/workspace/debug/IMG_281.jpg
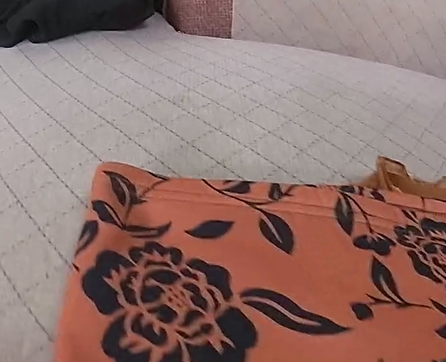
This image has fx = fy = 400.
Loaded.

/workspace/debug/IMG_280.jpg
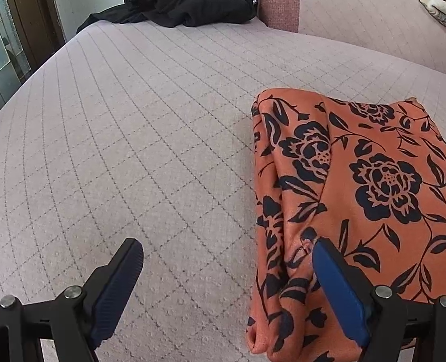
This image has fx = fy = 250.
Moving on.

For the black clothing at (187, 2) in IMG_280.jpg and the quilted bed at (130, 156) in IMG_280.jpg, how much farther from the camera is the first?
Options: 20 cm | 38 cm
20 cm
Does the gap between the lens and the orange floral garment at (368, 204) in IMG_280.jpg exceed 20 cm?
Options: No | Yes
No
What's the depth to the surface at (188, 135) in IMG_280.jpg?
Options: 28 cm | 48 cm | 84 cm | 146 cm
28 cm
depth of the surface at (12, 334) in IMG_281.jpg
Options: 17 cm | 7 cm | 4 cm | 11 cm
17 cm
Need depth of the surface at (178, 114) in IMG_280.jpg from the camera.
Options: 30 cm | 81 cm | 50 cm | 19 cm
30 cm
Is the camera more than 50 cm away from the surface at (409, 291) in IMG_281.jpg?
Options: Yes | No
No
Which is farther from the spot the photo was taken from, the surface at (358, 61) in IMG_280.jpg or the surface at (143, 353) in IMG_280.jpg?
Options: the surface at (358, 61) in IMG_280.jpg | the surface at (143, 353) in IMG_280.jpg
the surface at (358, 61) in IMG_280.jpg
